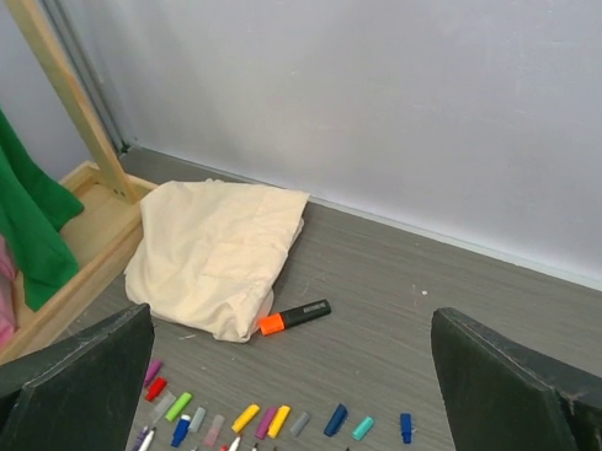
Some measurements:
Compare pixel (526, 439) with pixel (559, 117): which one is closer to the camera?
Pixel (526, 439).
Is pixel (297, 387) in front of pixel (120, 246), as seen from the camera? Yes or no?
Yes.
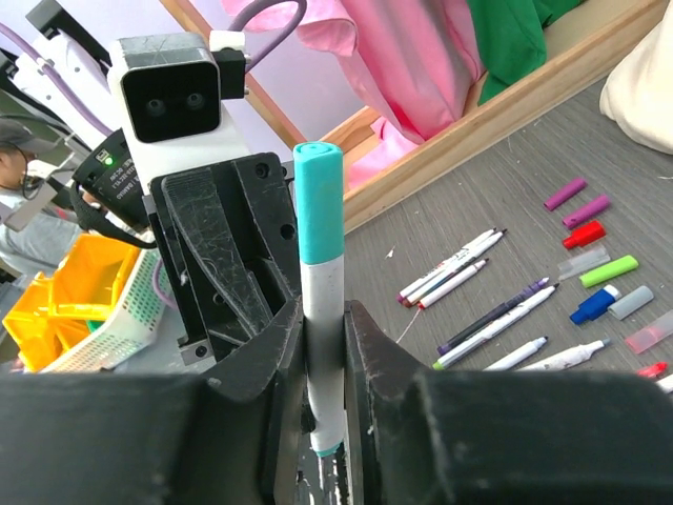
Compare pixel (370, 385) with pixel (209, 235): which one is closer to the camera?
Pixel (370, 385).
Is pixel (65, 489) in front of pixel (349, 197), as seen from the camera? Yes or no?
Yes.
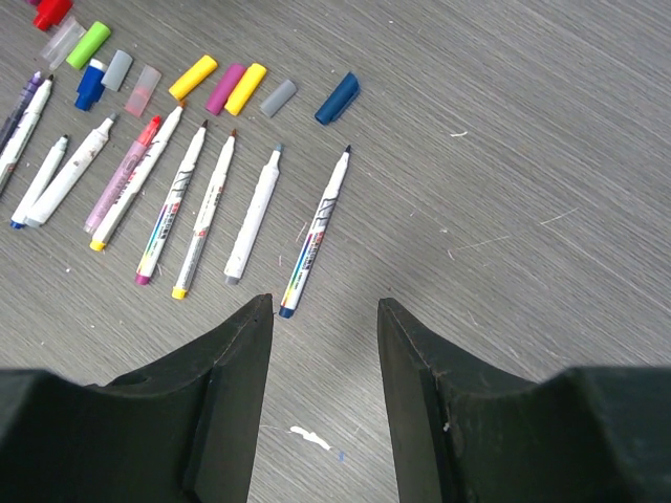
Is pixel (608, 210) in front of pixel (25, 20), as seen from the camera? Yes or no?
Yes.
